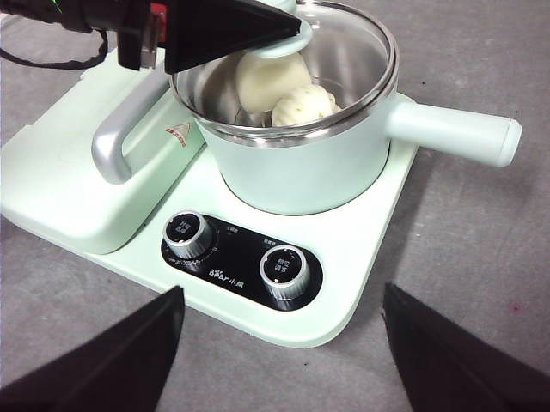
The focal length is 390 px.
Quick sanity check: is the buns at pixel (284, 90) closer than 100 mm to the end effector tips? no
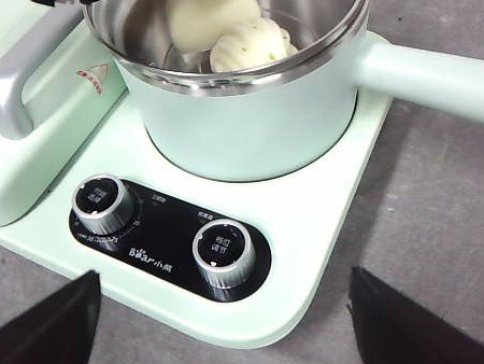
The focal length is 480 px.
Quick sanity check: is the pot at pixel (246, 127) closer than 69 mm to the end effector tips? no
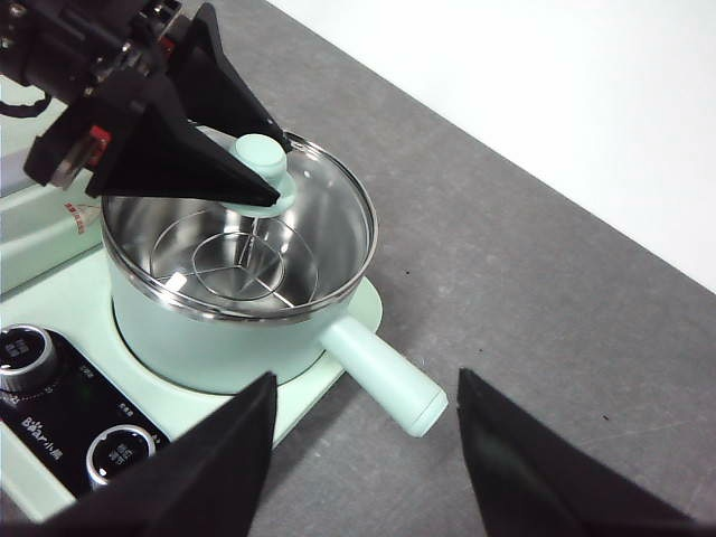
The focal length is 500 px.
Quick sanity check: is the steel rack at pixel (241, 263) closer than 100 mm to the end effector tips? no
